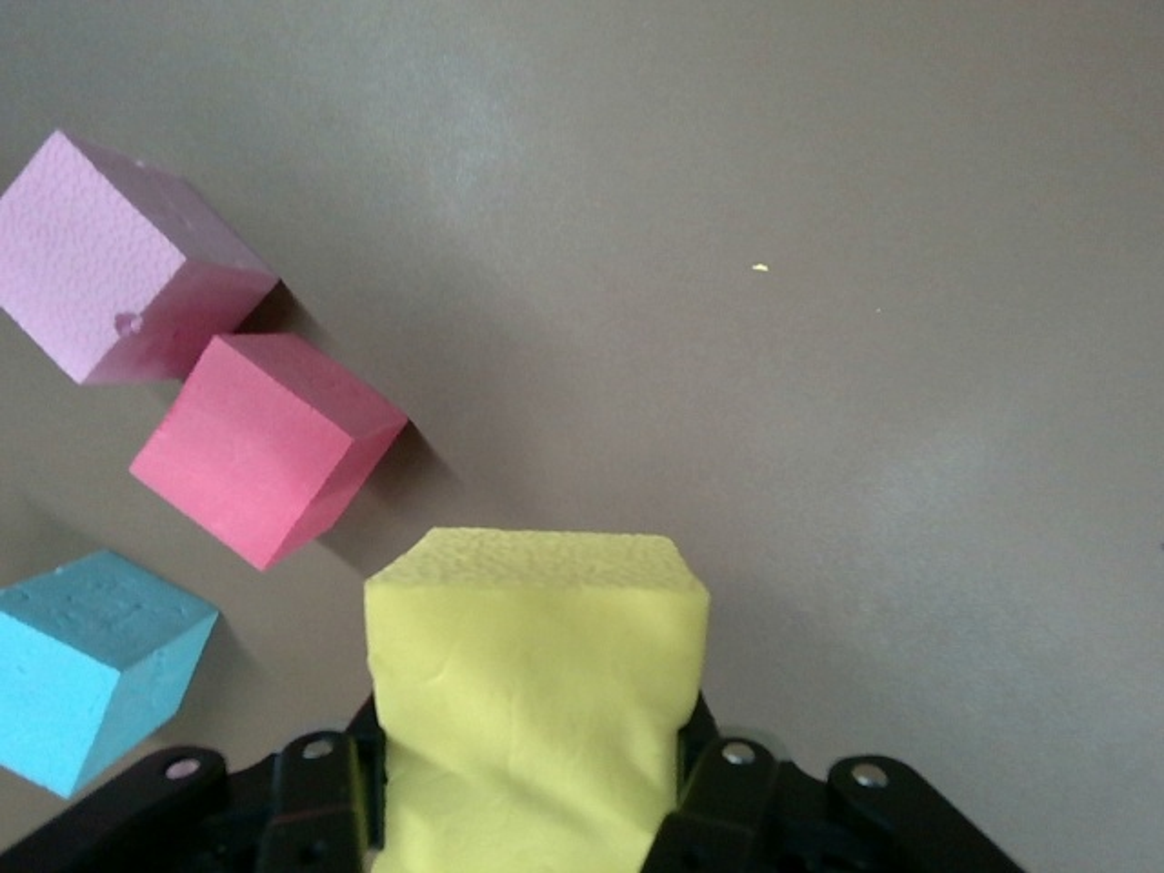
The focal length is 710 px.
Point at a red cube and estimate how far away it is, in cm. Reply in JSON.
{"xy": [262, 446], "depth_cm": 24.2}
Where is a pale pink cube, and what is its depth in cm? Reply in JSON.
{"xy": [128, 255], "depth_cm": 23.4}
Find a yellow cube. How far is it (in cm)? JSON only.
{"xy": [535, 699], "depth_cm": 12.4}
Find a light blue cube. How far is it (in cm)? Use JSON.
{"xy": [95, 666], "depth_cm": 25.7}
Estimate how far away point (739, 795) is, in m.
0.103
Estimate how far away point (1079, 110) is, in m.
0.259
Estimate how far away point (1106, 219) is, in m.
0.263
